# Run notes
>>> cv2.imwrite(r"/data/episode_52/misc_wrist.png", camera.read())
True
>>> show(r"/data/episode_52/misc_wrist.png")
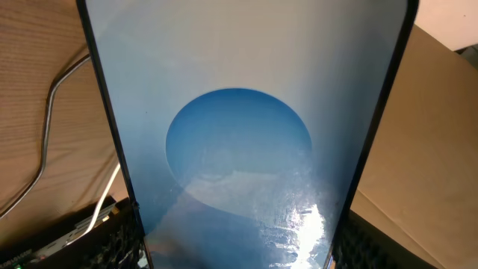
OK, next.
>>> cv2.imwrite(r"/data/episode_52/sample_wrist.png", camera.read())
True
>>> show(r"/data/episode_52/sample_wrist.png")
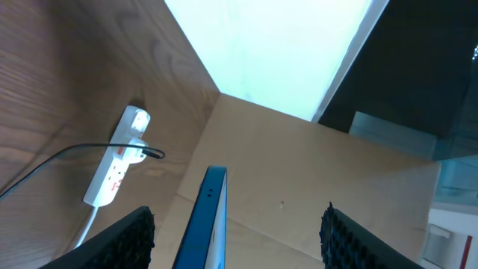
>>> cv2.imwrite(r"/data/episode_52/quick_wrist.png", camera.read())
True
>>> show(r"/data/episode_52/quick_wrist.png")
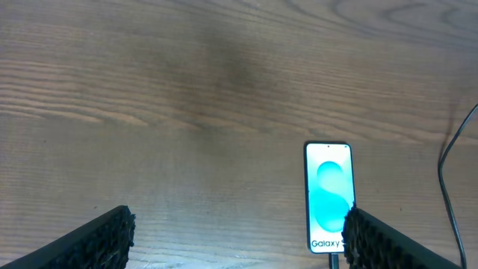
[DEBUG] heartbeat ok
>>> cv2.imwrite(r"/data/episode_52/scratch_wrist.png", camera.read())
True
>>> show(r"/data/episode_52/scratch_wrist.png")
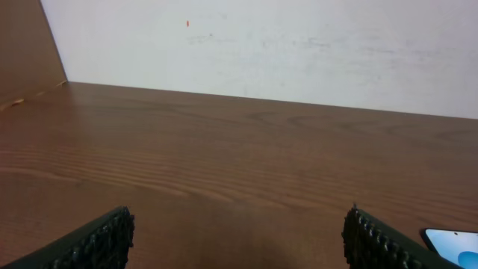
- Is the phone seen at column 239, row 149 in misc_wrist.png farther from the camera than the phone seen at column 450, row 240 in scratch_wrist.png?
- no
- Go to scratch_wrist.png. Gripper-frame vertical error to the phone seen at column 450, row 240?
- down by 0.157 m
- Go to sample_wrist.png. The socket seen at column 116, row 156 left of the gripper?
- yes
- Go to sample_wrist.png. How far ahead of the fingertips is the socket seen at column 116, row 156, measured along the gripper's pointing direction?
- 0.315 m
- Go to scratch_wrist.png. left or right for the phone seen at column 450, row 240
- right
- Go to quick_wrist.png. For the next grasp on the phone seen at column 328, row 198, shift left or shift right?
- right
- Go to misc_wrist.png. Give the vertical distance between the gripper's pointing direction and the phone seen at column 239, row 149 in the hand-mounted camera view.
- up by 0.036 m
